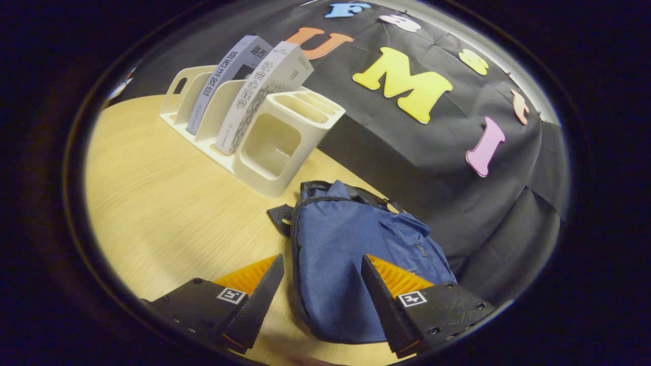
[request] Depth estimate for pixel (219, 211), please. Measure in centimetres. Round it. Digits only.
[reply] 18
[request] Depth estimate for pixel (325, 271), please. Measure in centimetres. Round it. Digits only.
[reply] 15
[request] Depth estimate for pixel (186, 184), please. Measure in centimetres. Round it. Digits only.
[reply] 17
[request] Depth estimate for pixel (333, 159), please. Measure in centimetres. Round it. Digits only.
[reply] 65
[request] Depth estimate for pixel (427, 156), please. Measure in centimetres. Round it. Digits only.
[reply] 54
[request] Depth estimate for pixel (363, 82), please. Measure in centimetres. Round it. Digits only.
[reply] 50
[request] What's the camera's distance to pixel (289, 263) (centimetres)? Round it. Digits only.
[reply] 19
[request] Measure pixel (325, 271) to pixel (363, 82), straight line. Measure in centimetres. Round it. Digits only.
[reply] 72
